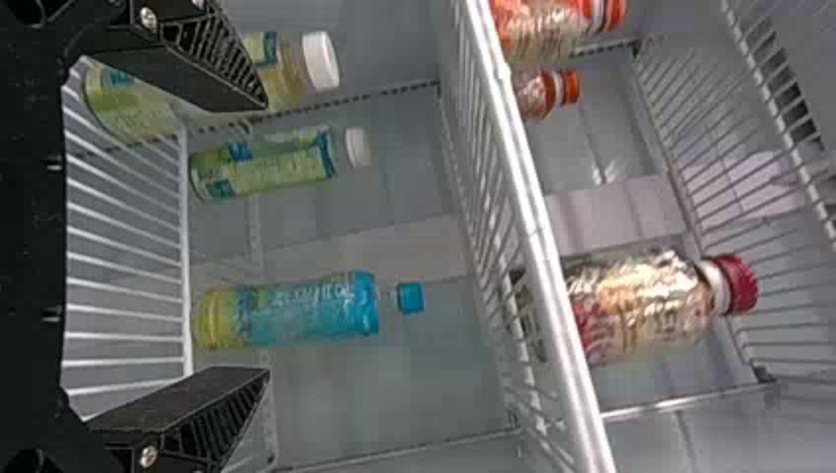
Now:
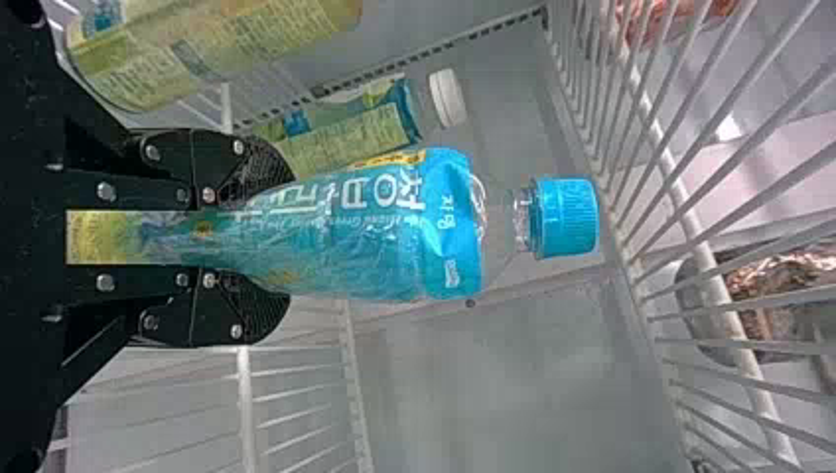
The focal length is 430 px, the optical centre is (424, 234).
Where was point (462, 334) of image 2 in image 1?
hidden
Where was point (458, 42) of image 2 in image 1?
[373, 95]
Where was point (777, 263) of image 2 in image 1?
hidden
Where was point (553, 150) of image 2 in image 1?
[437, 188]
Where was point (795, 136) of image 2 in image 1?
[594, 197]
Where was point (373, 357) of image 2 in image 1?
hidden
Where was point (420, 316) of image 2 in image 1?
hidden
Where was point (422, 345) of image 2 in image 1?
hidden
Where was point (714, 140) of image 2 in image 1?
[548, 193]
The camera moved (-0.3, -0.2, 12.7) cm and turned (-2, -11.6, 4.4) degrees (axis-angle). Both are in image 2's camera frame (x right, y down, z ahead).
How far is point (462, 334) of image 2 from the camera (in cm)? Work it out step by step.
Match in image 1: hidden, so can't triangulate
Depth ~ 43.7 cm
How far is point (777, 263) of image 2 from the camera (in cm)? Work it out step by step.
Match in image 1: hidden, so can't triangulate
Depth ~ 22.7 cm
